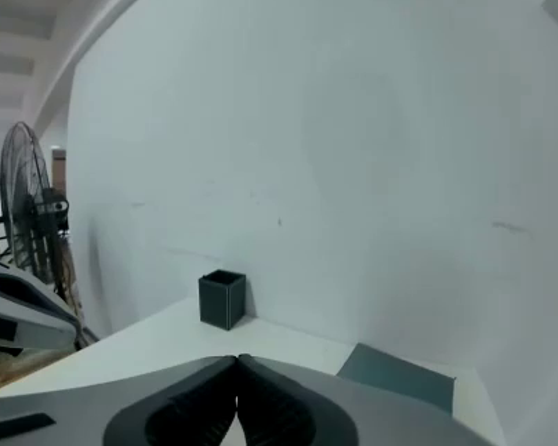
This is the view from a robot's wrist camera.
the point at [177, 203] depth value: 60.6 cm
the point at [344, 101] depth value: 43.0 cm
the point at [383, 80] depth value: 40.0 cm
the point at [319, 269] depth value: 46.4 cm
